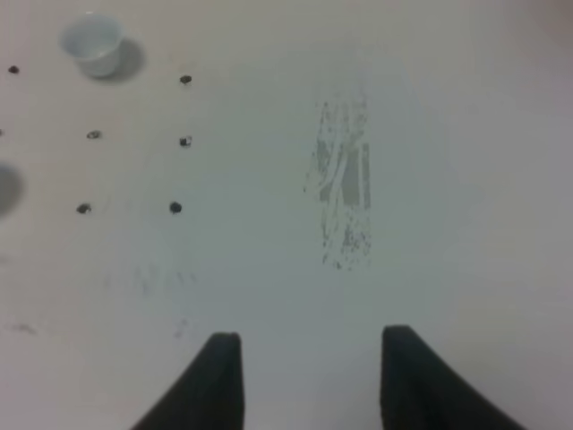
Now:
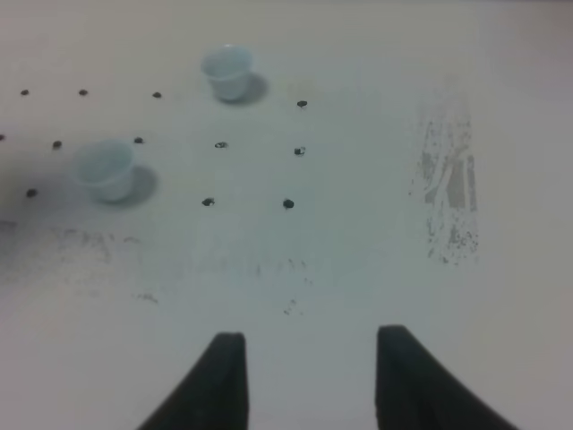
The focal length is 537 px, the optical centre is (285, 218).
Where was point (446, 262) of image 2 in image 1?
[339, 267]
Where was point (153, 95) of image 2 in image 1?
[9, 70]
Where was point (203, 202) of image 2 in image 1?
[78, 209]
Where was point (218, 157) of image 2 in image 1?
[90, 150]
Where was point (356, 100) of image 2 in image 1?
[246, 75]
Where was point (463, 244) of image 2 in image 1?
[356, 246]
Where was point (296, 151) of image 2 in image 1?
[182, 142]
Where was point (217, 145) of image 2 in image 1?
[89, 135]
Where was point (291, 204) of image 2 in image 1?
[179, 208]
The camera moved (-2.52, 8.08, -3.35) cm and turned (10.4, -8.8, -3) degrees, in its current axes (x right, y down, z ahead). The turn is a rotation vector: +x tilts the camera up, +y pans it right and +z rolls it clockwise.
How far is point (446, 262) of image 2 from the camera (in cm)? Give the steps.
In image 1: (339, 267)
Lens distortion: small
Corrected for the turn = (339, 267) rotated by (-10.4, 8.8, 3) degrees = (422, 376)
Parallax in y = 376 − 262 = 114 px
Pixels from centre = 376 − 218 = 158 px
Depth = (focal length × move down − pixels from centre × move ahead) / parallax = (537 × 8.08 − 158 × (-3.35)) / 114 = (4338.96 − (-529.3)) / 114 = 4868.26 / 114 = 42.7 cm
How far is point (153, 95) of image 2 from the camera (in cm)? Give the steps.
In image 1: (9, 70)
Lens distortion: small
Corrected for the turn = (9, 70) rotated by (-10.4, 8.8, 3) degrees = (118, 166)
Parallax in y = 166 − 95 = 71 px
Pixels from centre = 166 − 218 = -52 px
Depth = (focal length × move down − pixels from centre × move ahead) / parallax = (537 × 8.08 − (-52) × (-3.35)) / 71 = (4338.96 − 174.2) / 71 = 4164.76 / 71 = 58.7 cm
